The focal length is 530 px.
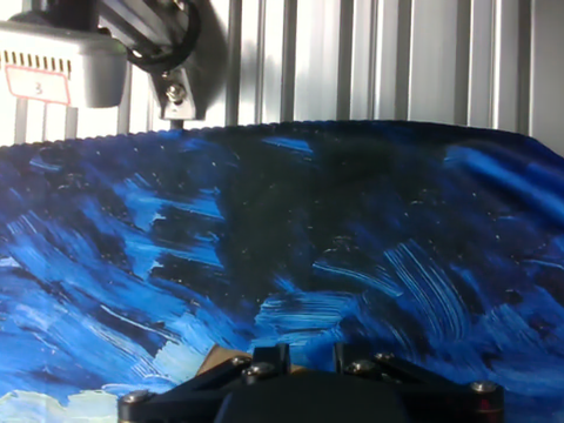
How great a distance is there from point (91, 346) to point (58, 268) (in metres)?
0.060

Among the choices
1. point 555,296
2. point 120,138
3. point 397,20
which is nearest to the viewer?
point 555,296

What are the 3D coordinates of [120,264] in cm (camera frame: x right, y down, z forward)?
(-11.4, 3.8, 38.6)

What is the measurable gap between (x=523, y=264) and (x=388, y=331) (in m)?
0.099

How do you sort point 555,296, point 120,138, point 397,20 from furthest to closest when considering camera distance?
point 120,138 > point 397,20 > point 555,296

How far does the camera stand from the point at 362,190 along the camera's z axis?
0.358 meters

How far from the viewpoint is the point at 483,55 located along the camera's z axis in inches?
13.68

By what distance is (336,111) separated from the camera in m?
0.363

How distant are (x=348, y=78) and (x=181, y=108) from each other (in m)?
0.118

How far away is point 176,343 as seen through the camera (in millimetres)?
376

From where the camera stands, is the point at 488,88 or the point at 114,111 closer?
the point at 488,88

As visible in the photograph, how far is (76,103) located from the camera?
202 mm

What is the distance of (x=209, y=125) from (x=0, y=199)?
6.44 inches

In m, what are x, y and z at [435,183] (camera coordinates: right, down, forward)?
(0.102, -0.018, 0.349)

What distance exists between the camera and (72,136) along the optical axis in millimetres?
397

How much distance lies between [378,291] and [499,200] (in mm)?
100

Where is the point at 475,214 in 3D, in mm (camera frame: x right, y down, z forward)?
(128, 2, 344)

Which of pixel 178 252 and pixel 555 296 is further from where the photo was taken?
pixel 178 252

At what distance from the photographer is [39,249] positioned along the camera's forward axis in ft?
1.304

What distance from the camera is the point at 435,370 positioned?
0.346 metres

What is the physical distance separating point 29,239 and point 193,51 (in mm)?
179

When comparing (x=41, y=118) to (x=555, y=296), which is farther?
(x=41, y=118)

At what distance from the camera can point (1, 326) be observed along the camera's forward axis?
1.317 ft
